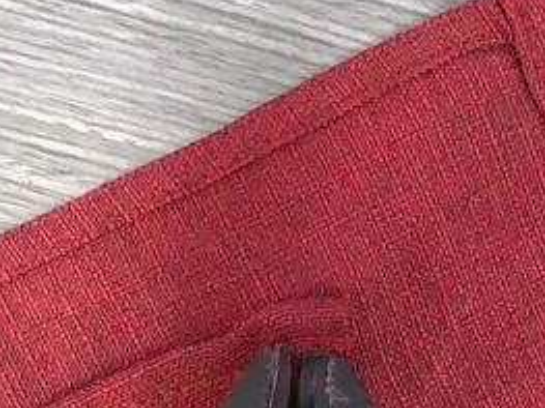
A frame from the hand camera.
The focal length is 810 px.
The spot at pixel <214, 172> is less than 62 millimetres from camera, true?
No.
How far is the spot at pixel <224, 135> from me, looking through this camera? Roughly is fine.
Looks like 150 millimetres.
depth from camera for the spot at pixel <541, 245>
Roughly is fine.
Maybe 145 millimetres.
Can you tell how far the spot at pixel <334, 251> is from the camera? Roughly is fine.
I'd say 146 millimetres.
Give the 3D distance separating the spot at pixel <214, 172> and the spot at pixel <224, 135>. Roughly is fine.
Around 7 millimetres, point to point.
how about the spot at pixel <330, 48>, is it farther than 66 millimetres from the camera
Yes.
Under 100 millimetres from the camera, the spot at pixel <305, 197>?
No.
